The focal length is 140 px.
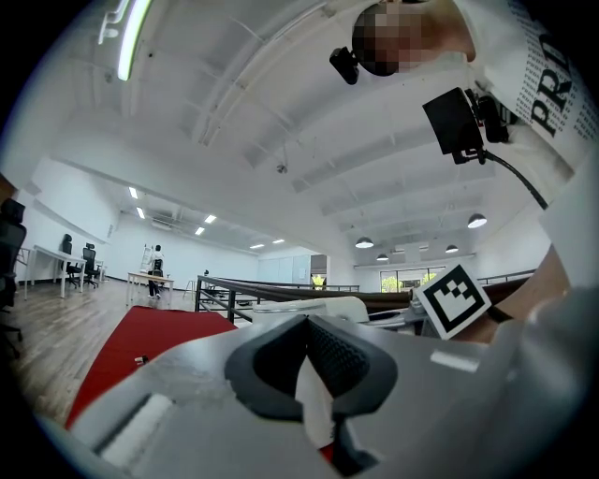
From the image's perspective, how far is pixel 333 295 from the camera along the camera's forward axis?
0.468 meters

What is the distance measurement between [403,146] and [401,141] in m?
0.101

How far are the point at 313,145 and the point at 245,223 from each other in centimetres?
205.3

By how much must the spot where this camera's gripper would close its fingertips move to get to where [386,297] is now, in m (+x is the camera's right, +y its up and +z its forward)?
(0.234, -0.099, 0.244)

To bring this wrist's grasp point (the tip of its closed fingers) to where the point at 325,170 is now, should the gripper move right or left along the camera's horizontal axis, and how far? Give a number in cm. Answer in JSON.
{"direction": "right", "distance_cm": 55.4}

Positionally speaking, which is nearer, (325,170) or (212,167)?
(212,167)

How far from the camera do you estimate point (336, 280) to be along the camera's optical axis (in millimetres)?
5268

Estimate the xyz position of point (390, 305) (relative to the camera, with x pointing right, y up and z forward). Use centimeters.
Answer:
(24.8, -16.9, 33.6)

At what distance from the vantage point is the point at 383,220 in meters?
4.672

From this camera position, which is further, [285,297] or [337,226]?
[337,226]

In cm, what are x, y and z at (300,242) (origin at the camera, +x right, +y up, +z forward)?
(-1.1, 5.1, 393.0)

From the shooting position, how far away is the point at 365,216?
4810 millimetres

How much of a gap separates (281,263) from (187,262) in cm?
384.6

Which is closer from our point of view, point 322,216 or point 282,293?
point 282,293

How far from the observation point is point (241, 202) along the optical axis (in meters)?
2.584

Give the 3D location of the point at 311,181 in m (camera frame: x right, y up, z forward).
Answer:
(0.245, 1.584, 3.325)

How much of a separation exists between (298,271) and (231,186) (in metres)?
3.747

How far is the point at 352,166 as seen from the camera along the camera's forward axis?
2703 mm

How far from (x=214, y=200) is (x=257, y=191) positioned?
99.6 centimetres

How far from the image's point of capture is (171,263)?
4306 millimetres

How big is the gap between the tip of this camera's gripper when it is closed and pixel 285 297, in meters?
0.536

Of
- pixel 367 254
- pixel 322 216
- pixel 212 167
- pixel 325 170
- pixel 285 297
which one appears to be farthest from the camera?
pixel 367 254

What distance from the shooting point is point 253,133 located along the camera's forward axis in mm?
2058

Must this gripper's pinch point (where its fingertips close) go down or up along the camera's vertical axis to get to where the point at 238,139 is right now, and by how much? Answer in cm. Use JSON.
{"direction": "up", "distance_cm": 202.2}

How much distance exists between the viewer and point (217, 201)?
87.81 inches

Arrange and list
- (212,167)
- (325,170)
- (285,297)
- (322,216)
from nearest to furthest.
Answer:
1. (285,297)
2. (212,167)
3. (325,170)
4. (322,216)

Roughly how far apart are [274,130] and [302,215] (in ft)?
7.602
